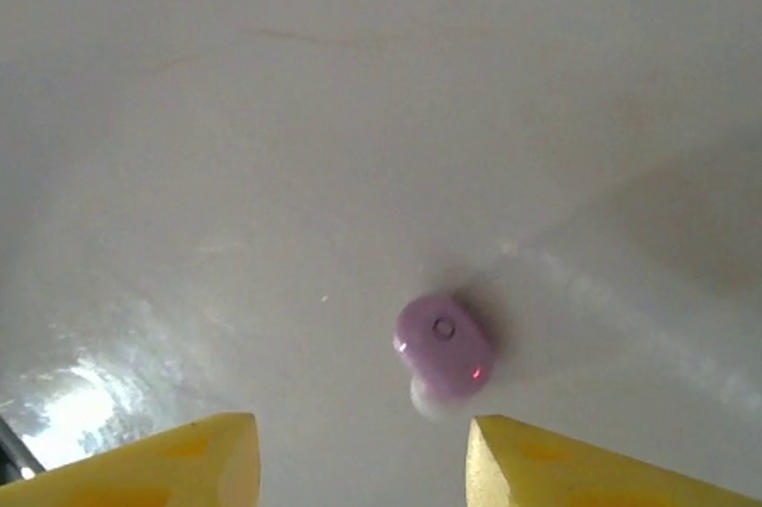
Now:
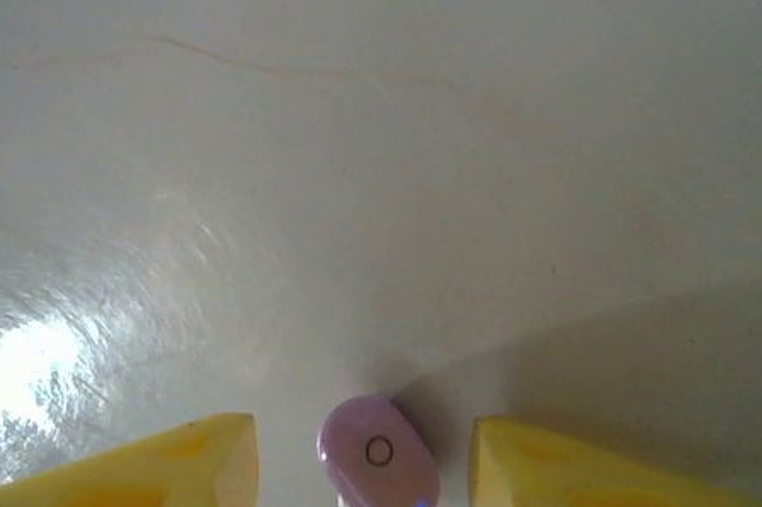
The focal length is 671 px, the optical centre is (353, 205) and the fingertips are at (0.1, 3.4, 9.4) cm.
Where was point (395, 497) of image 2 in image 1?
[458, 365]
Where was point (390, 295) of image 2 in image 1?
[445, 207]
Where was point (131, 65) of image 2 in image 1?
[235, 58]
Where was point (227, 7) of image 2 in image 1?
out of view
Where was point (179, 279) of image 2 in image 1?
[273, 227]
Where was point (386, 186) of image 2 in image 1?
[439, 119]
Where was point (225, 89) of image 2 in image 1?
[311, 64]
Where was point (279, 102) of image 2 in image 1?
[355, 67]
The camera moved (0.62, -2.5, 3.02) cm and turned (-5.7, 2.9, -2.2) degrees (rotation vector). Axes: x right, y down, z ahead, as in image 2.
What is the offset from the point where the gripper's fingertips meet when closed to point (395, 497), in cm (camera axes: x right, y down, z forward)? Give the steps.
Match in image 1: (458, 365)
Lens distortion: small
Without the rotation = (458, 365) rotated by (5.7, -2.9, 2.2) degrees = (417, 298)
Parallax in y = 298 - 497 = -199 px
Pixels from centre = 298 - 205 = 93 px
Depth = (focal length × move down - pixels from centre × move ahead) / parallax = (671 × (-2.5) - 93 × 3.02) / (-199) = (-1677.5 - 280.86) / (-199) = -1958.36 / (-199) = 9.8 cm
Right of the camera = (x - centre x) × depth / focal length = (395 - 353) × 9.8 / 671 = 0.6 cm
Down from the camera = (y - centre y) × depth / focal length = (497 - 205) × 9.8 / 671 = 4.3 cm
Offset = (right, down, depth) - fingertips = (0.6, 4.3, 9.8) - (0.1, 3.4, 9.4) = (0.5, 0.9, 0.4) cm
Between the fingers? maybe
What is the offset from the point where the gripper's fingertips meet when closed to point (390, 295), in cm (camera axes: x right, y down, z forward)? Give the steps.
Match in image 1: (445, 207)
Lens distortion: small
Without the rotation = (445, 207) rotated by (5.7, -2.9, 2.2) degrees = (412, 143)
Parallax in y = 143 - 295 = -152 px
Pixels from centre = 143 - 205 = -62 px
Depth = (focal length × move down - pixels from centre × move ahead) / parallax = (671 × (-2.5) - (-62) × 3.02) / (-152) = (-1677.5 - (-187.24)) / (-152) = -1490.26 / (-152) = 9.8 cm
Right of the camera = (x - centre x) × depth / focal length = (390 - 353) × 9.8 / 671 = 0.5 cm
Down from the camera = (y - centre y) × depth / focal length = (295 - 205) × 9.8 / 671 = 1.3 cm
Offset = (right, down, depth) - fingertips = (0.5, 1.3, 9.8) - (0.1, 3.4, 9.4) = (0.4, -2.1, 0.4) cm
Between the fingers? maybe
